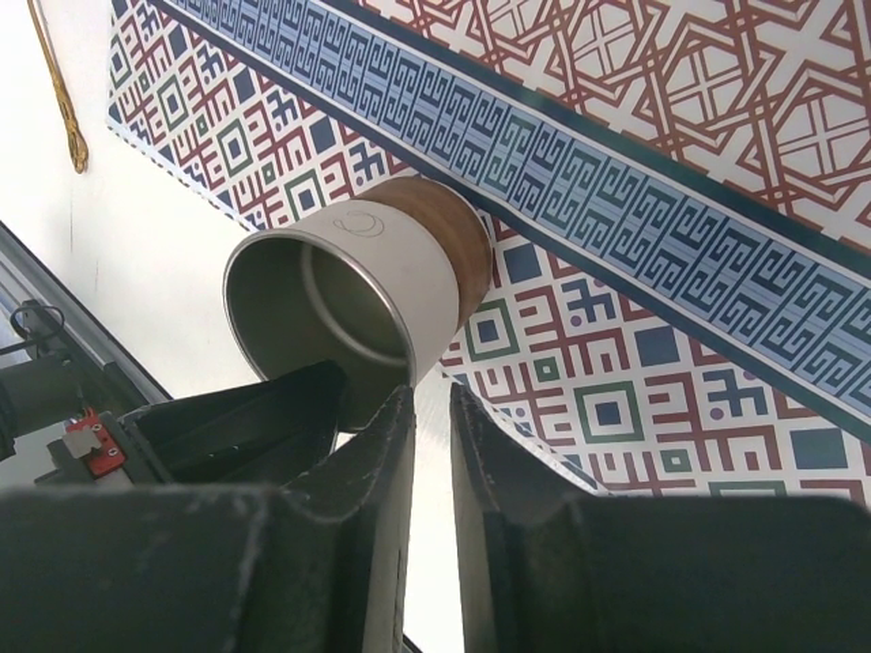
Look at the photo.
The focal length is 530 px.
How far forward is the cup seen at <395, 275>, measured from the fingertips along where the gripper points? [mm] 35
Which side would I find the patterned placemat seen at <643, 271> on relative to my fingers, left or right? right
Say the depth of the patterned placemat seen at <643, 271>. [mm] 196
Lateral shift needed to align the end effector with the cup seen at <395, 275>? [mm] Count right as positive. -11
